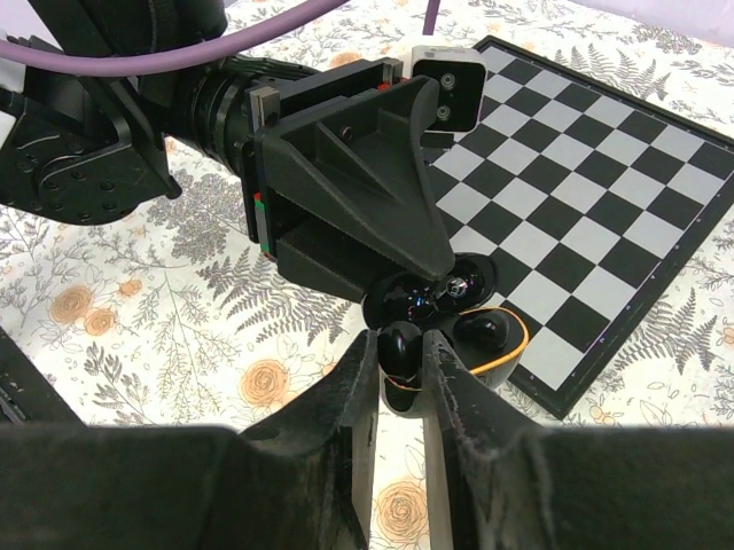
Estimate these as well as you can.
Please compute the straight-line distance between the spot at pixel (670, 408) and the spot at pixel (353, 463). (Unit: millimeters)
347 millimeters
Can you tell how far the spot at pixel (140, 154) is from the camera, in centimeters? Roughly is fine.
Around 25 centimeters.
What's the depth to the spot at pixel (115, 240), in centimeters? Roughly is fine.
Its depth is about 51 centimeters.
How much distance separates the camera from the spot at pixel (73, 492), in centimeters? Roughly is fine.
Maybe 3 centimeters.
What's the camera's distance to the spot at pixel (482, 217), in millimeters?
The spot at pixel (482, 217) sits about 426 millimeters away.
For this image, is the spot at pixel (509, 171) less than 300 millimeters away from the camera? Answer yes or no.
No.
